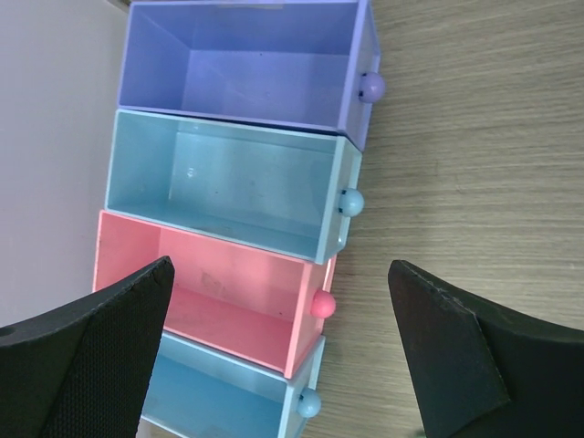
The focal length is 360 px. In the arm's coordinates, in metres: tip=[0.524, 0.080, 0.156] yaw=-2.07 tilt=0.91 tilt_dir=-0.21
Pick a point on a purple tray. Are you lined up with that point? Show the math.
Purple tray: pixel (293, 64)
Where the gripper would land if it went straight down: (323, 250)
Gap right in the picture: about -0.043 m
Gap up in the picture: about 0.141 m
Picture right, in the arm's axes = (cos(yaw), sin(yaw)) = (cos(-2.07), sin(-2.07)) = (-0.479, -0.878)
Picture up, in the arm's axes = (-sin(yaw), cos(yaw)) = (0.878, -0.479)
Move = gap right * picture right + gap up * picture up = -0.043 * (-0.479, -0.878) + 0.141 * (0.878, -0.479) = (0.144, -0.030) m
New position = tip + move = (0.524, 0.080) + (0.144, -0.030) = (0.668, 0.050) m
Distance to move = sqrt(0.144^2 + (-0.030)^2) = 0.147 m
Lined up (within 0.02 m)? 0.147 >= 0.02, so no
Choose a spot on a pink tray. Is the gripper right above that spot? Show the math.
Pink tray: pixel (258, 305)
Where the gripper would land if it went straight down: (323, 250)
Gap right in the picture: about -0.076 m
Gap up in the picture: about -0.055 m
Picture right, in the arm's axes = (cos(yaw), sin(yaw)) = (cos(-2.07), sin(-2.07)) = (-0.479, -0.878)
Picture up, in the arm's axes = (-sin(yaw), cos(yaw)) = (0.878, -0.479)
Move = gap right * picture right + gap up * picture up = -0.076 * (-0.479, -0.878) + (-0.055) * (0.878, -0.479) = (-0.012, 0.093) m
New position = tip + move = (0.524, 0.080) + (-0.012, 0.093) = (0.512, 0.173) m
Distance to move = sqrt((-0.012)^2 + 0.093^2) = 0.094 m
Lined up (within 0.02 m)? 0.094 >= 0.02, so no
